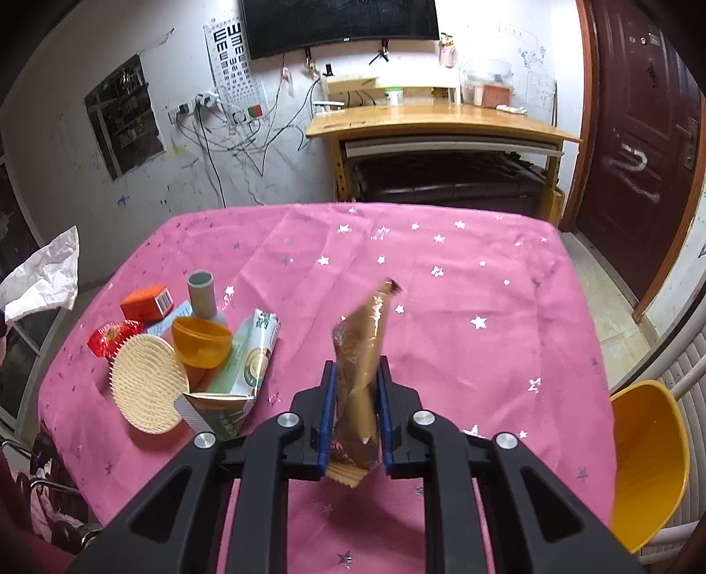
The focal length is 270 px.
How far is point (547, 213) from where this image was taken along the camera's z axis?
98.4cm

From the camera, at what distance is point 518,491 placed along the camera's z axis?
0.144 feet

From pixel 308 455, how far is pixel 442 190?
1053 millimetres

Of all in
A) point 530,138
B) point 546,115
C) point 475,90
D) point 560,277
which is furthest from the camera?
point 546,115

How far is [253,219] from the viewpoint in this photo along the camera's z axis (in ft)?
1.024

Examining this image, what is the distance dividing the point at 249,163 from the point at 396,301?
155.6cm

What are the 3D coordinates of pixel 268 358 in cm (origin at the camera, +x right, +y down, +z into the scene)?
(-5.2, 3.4, 15.3)

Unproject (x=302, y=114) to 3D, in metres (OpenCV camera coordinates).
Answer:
(-0.278, -0.997, 1.177)

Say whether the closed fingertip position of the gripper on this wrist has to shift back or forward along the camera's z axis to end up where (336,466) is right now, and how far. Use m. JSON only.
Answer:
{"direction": "back", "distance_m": 0.039}

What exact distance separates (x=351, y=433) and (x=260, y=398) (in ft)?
0.270

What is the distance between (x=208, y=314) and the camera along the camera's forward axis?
0.174 m

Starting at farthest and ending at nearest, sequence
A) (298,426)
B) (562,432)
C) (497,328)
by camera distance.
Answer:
1. (497,328)
2. (562,432)
3. (298,426)

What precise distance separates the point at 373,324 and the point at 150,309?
0.215 m

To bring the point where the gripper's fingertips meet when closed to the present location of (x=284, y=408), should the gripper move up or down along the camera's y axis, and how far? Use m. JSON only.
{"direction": "down", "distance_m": 0.025}

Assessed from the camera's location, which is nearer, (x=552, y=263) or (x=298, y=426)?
(x=298, y=426)

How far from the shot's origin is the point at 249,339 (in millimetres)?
161

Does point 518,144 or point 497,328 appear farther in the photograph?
point 518,144

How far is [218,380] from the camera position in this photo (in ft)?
0.484

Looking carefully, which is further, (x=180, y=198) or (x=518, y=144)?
(x=180, y=198)

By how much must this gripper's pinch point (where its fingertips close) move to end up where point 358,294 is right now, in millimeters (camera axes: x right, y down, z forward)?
(2, -41, 70)

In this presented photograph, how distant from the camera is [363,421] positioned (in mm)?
90

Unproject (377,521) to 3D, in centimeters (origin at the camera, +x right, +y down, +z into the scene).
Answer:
(1.0, 10.3, 9.6)

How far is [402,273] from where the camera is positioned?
0.210 m

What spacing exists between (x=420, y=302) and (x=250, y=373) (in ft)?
0.398

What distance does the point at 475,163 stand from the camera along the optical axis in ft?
3.509

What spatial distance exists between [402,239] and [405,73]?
1.413 m

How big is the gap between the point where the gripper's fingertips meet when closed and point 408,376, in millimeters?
37
